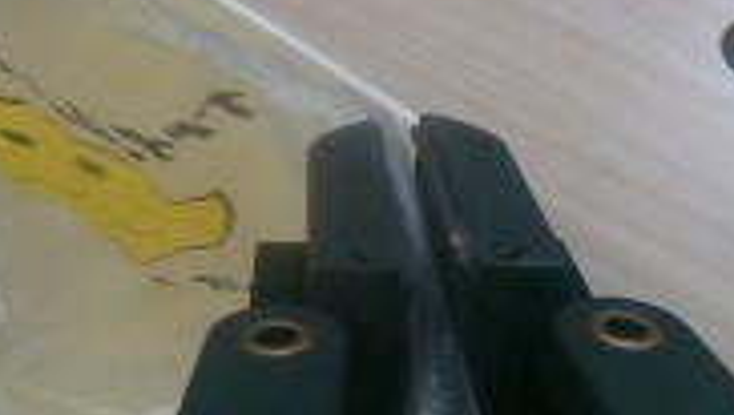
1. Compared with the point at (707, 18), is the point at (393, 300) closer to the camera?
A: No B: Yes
B
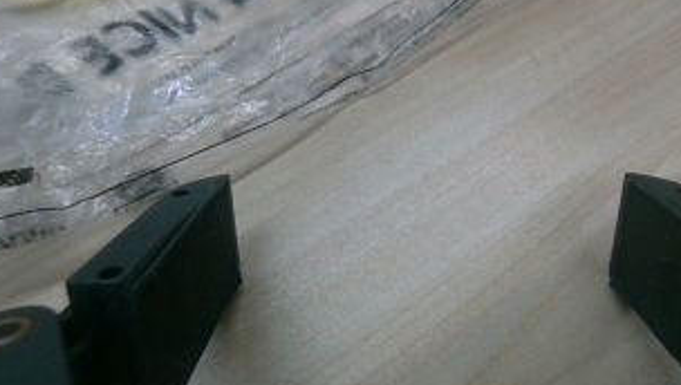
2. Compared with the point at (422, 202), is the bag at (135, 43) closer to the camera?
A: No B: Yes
A
